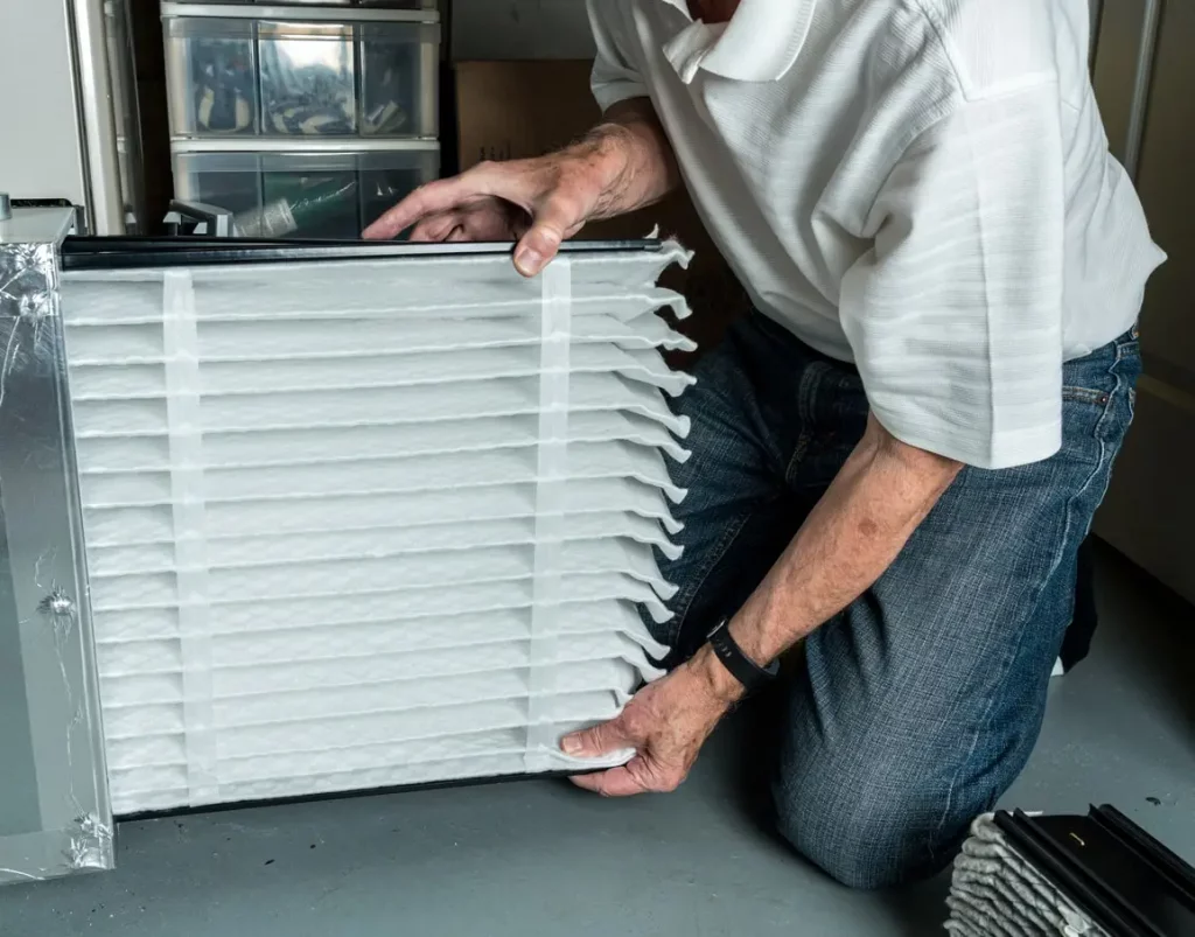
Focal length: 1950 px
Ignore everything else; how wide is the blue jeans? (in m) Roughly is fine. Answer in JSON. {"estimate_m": 0.4}
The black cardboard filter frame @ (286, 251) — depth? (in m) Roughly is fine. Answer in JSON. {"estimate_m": 1.4}
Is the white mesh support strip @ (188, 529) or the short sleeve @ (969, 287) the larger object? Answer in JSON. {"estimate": "white mesh support strip"}
